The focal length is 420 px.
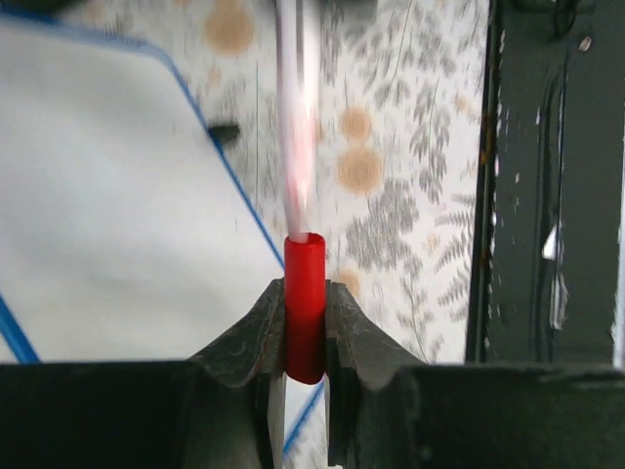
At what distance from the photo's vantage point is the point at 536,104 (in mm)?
383

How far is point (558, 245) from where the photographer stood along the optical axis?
382 millimetres

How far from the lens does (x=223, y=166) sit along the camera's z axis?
1.117 ft

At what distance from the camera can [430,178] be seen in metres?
0.383

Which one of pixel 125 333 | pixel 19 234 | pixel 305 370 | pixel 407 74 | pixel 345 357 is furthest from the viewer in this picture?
pixel 407 74

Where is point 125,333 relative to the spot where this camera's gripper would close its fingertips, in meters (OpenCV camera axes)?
(-0.105, 0.035, 0.086)

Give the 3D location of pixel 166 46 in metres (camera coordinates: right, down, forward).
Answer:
(-0.131, -0.168, 0.378)

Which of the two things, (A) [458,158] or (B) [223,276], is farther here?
(A) [458,158]

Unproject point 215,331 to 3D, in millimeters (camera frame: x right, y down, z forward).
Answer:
(-64, 64, 278)

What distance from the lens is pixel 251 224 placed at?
33.8 centimetres

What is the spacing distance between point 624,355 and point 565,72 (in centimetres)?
26.8

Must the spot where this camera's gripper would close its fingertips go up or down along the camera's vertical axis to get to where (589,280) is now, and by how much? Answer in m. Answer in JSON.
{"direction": "down", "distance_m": 0.023}

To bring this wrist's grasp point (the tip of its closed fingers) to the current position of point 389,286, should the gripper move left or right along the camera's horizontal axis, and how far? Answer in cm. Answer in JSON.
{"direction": "right", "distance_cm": 7.0}

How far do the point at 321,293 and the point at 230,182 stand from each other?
9.54 inches

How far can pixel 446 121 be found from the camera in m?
0.383

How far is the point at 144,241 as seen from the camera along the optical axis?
265 millimetres

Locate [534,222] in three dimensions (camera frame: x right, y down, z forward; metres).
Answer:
(0.205, -0.011, 0.383)

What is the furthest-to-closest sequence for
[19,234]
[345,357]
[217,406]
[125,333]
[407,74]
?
1. [407,74]
2. [125,333]
3. [19,234]
4. [345,357]
5. [217,406]

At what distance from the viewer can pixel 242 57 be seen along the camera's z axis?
37.9 centimetres

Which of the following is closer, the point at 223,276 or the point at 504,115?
the point at 223,276

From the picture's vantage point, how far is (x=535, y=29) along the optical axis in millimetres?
383

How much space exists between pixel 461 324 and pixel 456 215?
0.101m

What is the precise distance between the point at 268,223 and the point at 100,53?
0.592ft

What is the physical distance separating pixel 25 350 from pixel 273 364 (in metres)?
0.142

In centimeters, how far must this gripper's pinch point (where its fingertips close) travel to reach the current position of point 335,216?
23.5

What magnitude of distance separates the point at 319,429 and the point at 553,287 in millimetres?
251

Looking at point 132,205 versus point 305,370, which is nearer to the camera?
point 305,370
